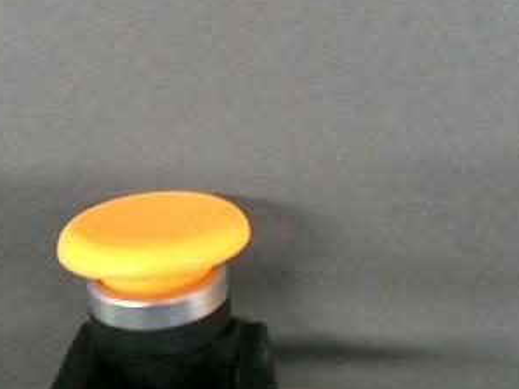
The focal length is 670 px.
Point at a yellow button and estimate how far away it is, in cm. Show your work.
Position in the image: (150, 245)
Edges: (58, 245), (243, 245)
Span in the image = 243 - 58 = 185 px
Actual span ≈ 3.8 cm
Depth = focal length × actual span / span in the image = 670 × 3.8 / 185 = 13.8 cm
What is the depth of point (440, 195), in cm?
16.1
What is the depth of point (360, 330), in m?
0.166
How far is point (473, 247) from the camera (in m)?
0.161
